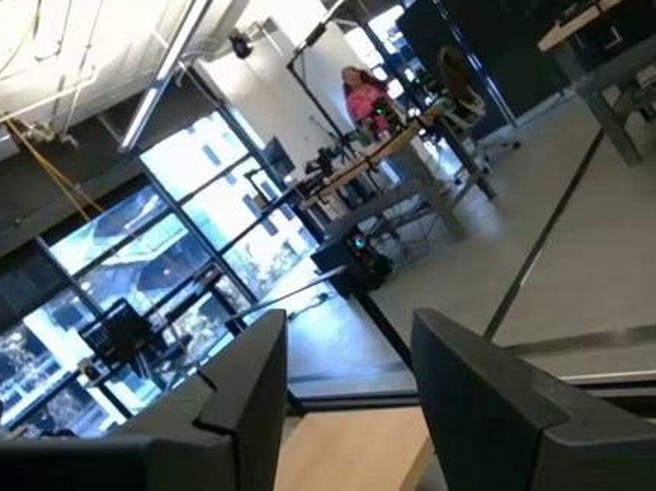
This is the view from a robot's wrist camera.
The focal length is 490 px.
* **more remote of the point at <480, 262> and the point at <109, 167>:** the point at <109, 167>
* **depth of the point at <131, 173>:** 4.08 metres
* **range to the point at <502, 216>:** 3.29 metres
* **more distant: the point at <260, 219> or the point at <432, 68>:** the point at <260, 219>
* **distance the point at <260, 219> to the point at <502, 216>:** 2.05 metres
* **viewer distance to the point at <507, 172>:** 3.98 metres
* **the point at <432, 68> to the point at <480, 262> straight line:** 1.65 metres
* **est. distance the point at <109, 167> to the point at <131, 173>:** 0.18 metres
